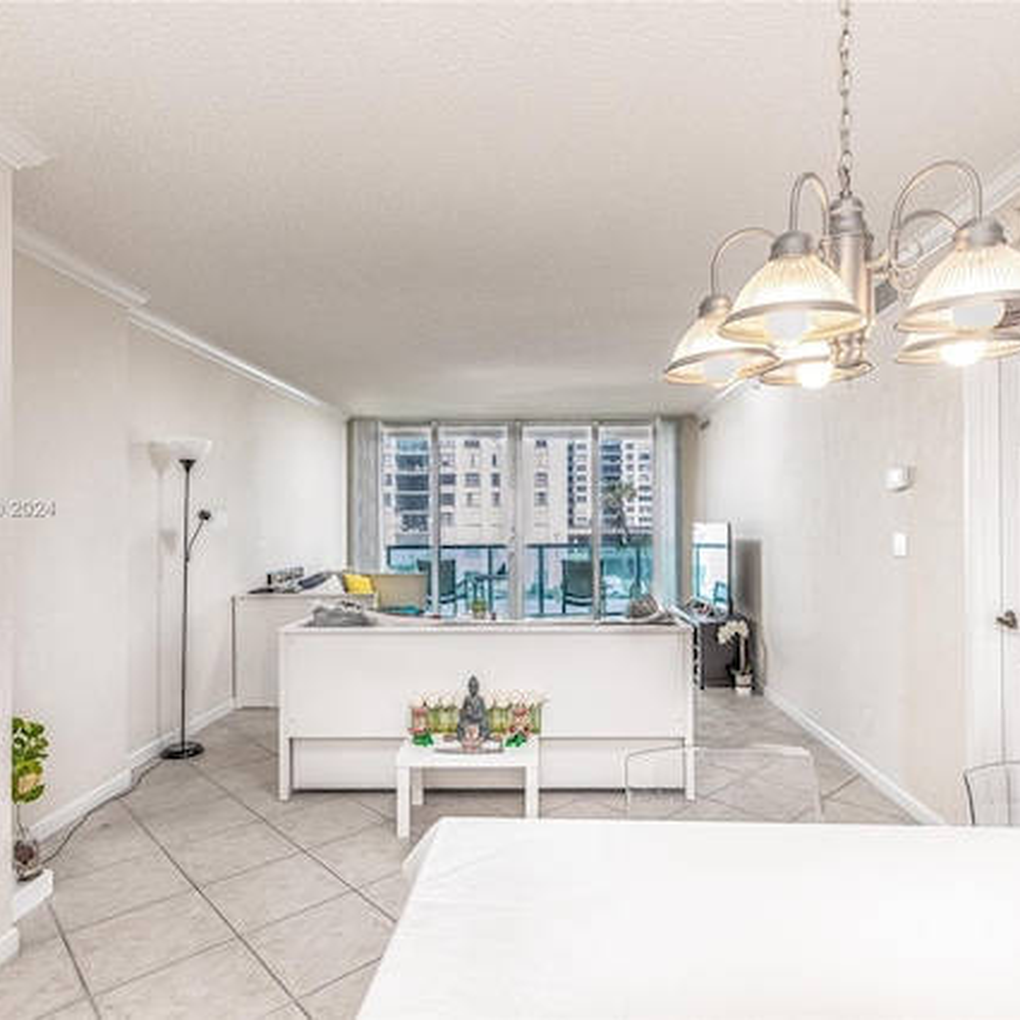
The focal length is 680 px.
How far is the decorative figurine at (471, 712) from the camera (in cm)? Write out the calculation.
Edges: (473, 675), (473, 748)
Real size ≈ 34.2 cm
Size in the image = 748 - 675 = 73 px
Depth = focal length × real size / size in the image = 680 × 34.2 / 73 = 318.6 cm
